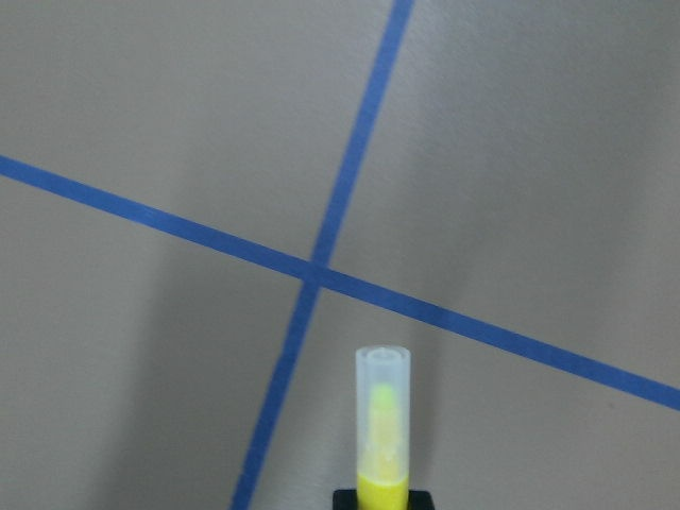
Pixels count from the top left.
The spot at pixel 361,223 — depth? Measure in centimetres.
25.4 cm

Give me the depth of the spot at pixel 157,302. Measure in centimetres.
26.2 cm

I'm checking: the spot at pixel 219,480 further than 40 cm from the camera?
Nope

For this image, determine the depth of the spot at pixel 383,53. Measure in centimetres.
25.4 cm

